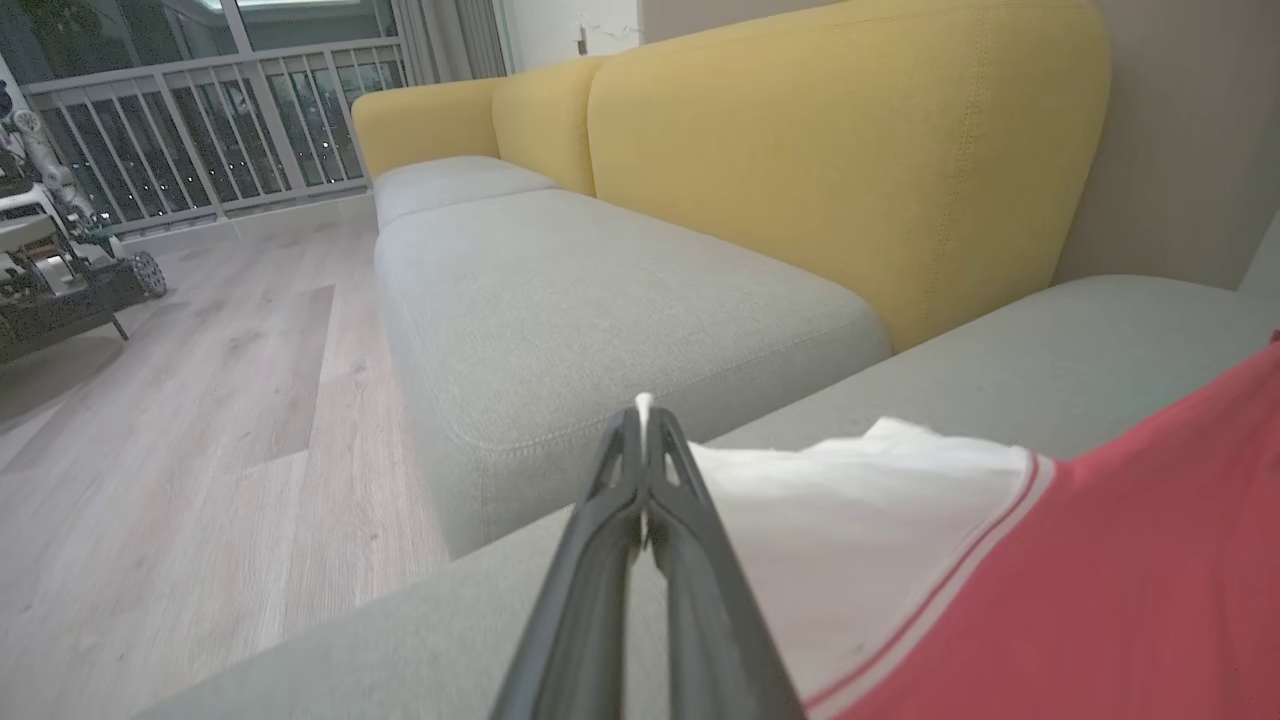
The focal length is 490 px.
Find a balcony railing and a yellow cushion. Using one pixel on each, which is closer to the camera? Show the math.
Balcony railing: at (193, 138), depth ~ 276.6 cm
Yellow cushion: at (860, 136), depth ~ 61.4 cm
Depths: 61.4 < 276.6
Closer to the camera: yellow cushion
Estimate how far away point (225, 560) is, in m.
0.776
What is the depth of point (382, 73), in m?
3.022
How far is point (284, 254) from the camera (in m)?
2.520
